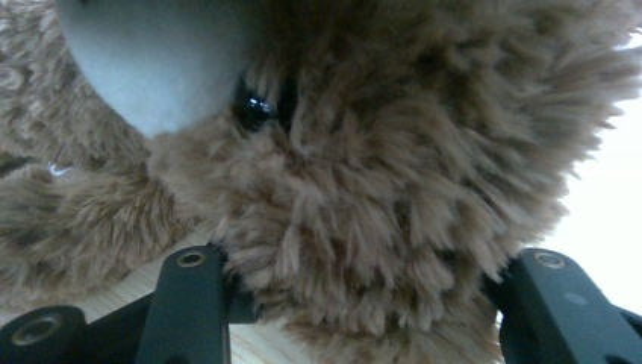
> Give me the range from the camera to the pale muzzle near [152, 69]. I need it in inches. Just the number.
2.4
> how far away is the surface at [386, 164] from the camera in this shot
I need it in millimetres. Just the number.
63
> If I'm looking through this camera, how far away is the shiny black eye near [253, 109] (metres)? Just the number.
0.067
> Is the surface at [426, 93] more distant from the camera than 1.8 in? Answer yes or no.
yes
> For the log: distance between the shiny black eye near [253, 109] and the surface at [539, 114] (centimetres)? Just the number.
5.5
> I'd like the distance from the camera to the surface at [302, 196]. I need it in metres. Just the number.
0.065
